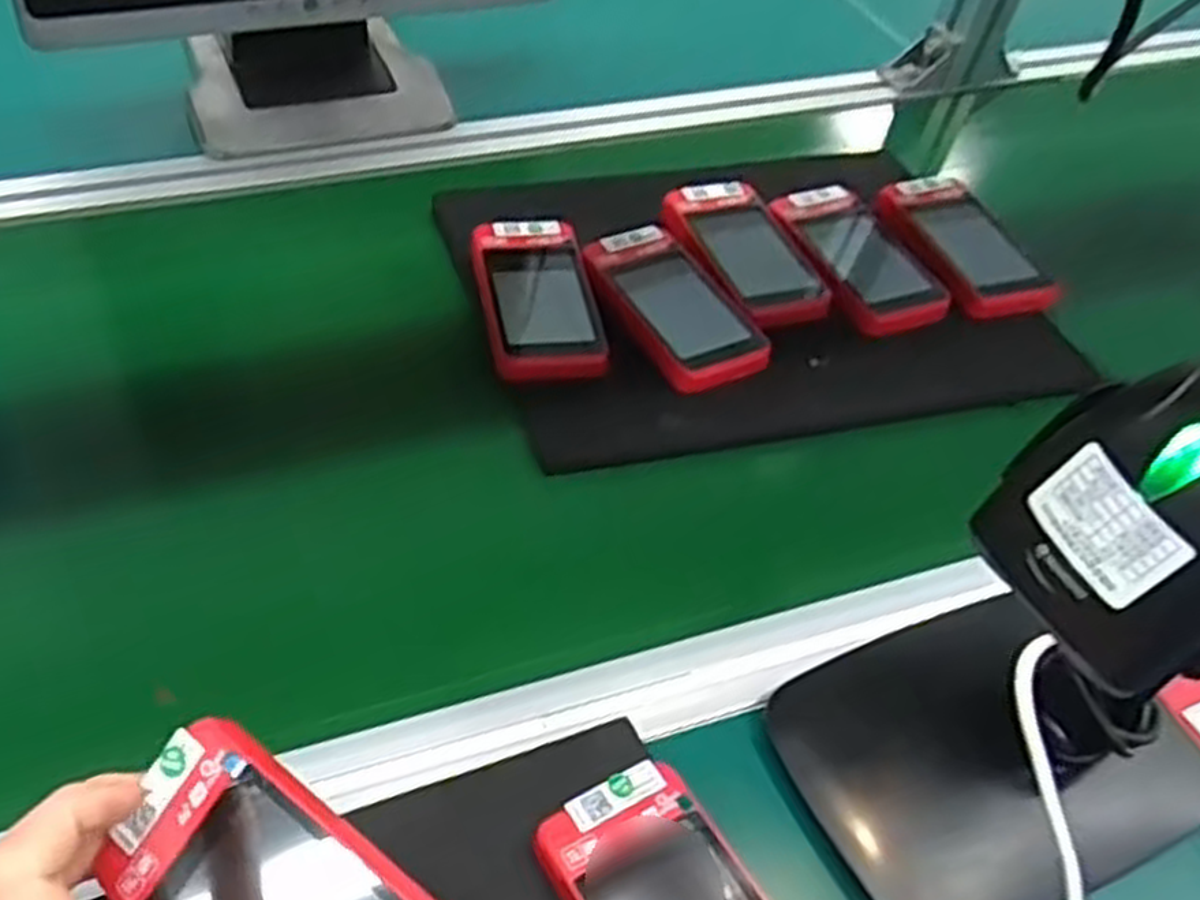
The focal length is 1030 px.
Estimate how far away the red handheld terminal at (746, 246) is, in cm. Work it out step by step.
Endpoints: (689, 185), (815, 320)
Actual size: about 11.5 cm
Size in the image = sqrt((815 - 689)^2 + (320 - 185)^2) = 185 px
Distance from the camera = focal length * actual size / size in the image = 1030 * 11.5 / 185 = 64.0 cm
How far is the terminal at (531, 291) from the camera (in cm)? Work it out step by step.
Endpoints: (519, 220), (556, 380)
Actual size: about 9.7 cm
Size in the image = sqrt((556 - 519)^2 + (380 - 220)^2) = 164 px
Distance from the camera = focal length * actual size / size in the image = 1030 * 9.7 / 164 = 60.9 cm
